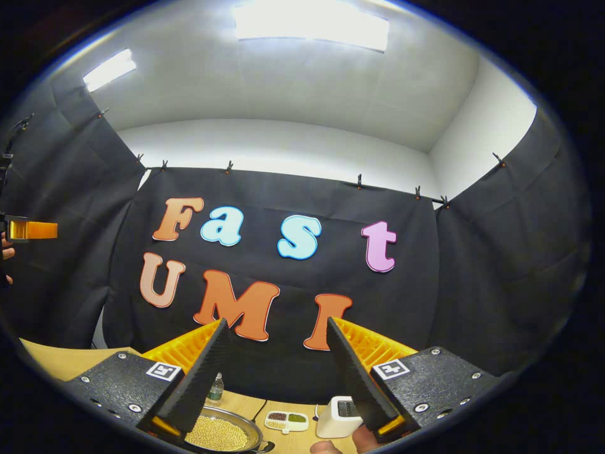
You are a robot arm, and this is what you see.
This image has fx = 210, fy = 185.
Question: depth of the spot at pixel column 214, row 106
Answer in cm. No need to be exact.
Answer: 193 cm

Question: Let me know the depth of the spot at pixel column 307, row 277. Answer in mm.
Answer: 805 mm

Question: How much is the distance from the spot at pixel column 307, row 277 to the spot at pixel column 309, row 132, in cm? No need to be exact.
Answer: 199 cm

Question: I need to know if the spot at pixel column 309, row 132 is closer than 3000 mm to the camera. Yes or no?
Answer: yes

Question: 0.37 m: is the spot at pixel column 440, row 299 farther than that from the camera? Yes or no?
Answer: yes

